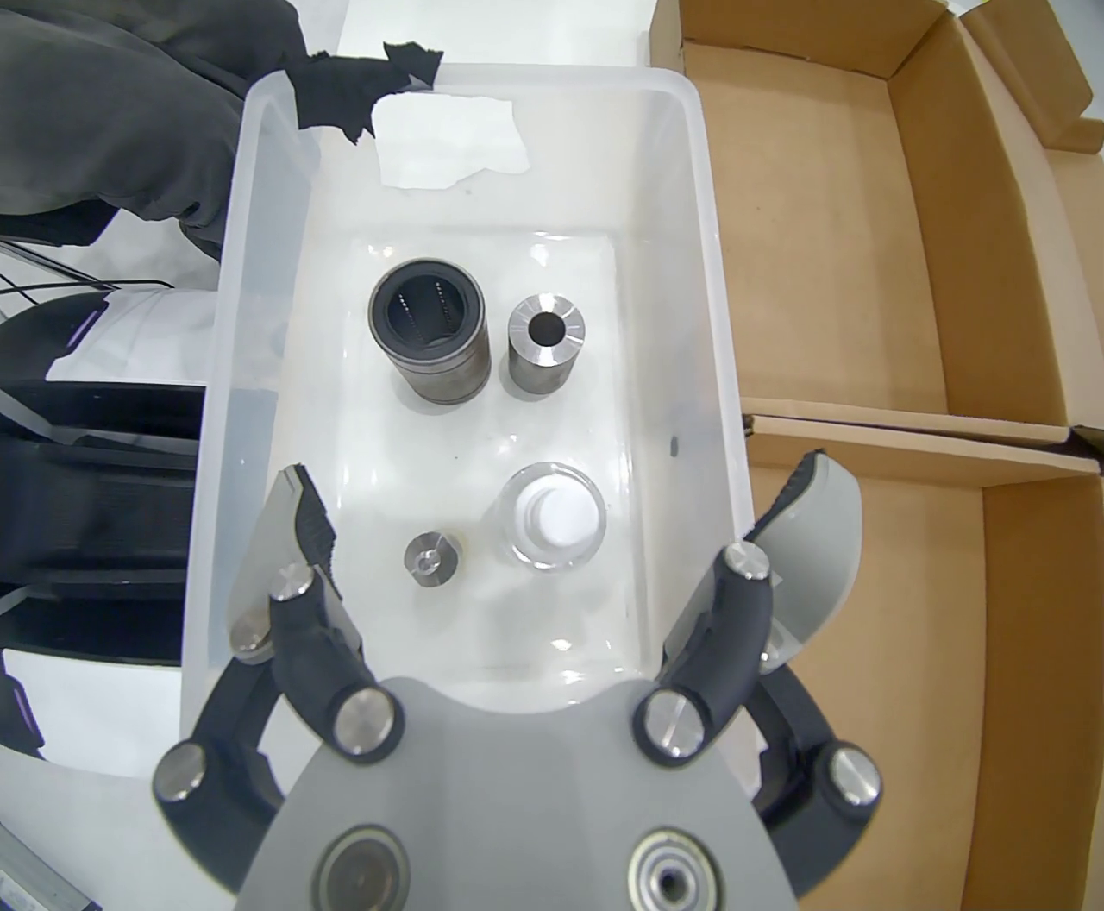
**Question:** how wide the small steel stud located at [429, 555] is? [millimeters]
**Answer:** approx. 24 mm

**Question:** I want to know how far the small steel stud located at [429, 555] is from the grey steel bushing located at [547, 340]. [millimeters]
**Answer:** approx. 120 mm

